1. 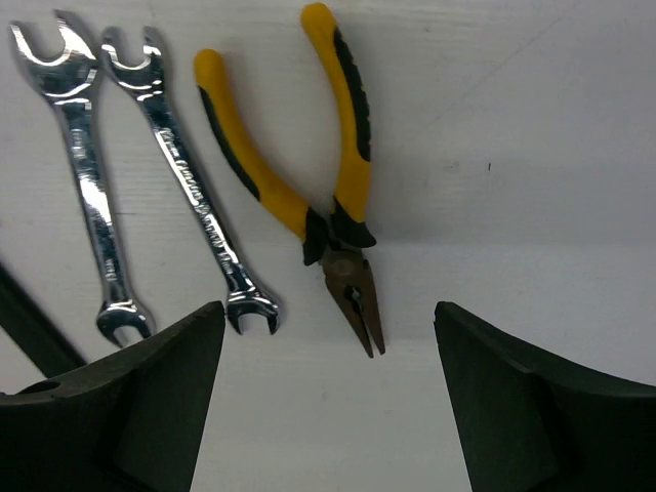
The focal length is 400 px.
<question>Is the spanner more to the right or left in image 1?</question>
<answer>left</answer>
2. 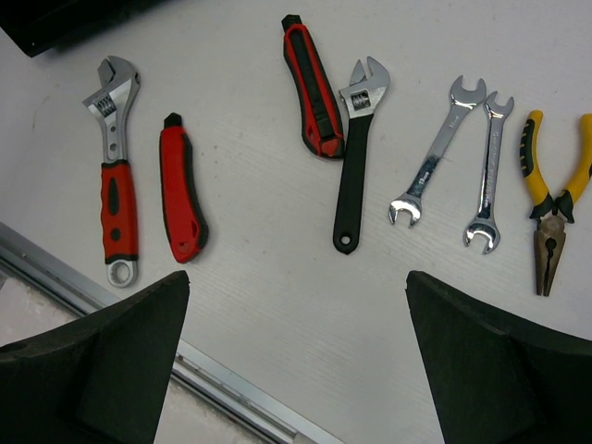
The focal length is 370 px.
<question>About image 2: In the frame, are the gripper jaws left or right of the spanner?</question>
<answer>left</answer>
